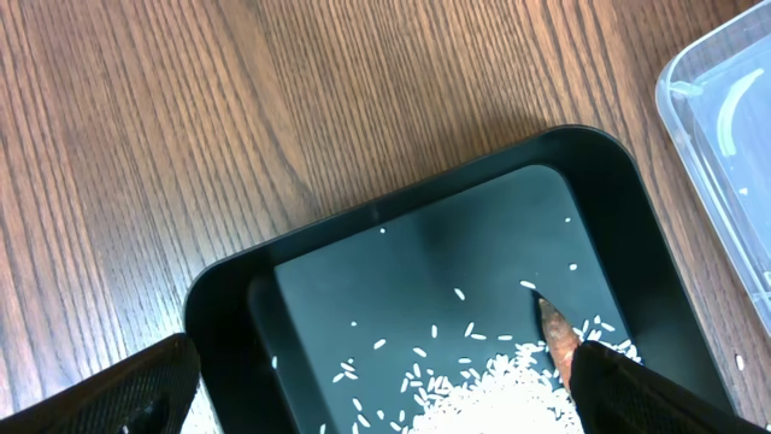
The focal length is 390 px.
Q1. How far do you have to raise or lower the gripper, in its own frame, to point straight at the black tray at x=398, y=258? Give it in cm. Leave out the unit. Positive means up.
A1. -2.9

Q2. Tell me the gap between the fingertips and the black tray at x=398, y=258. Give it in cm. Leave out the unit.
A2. 9.5

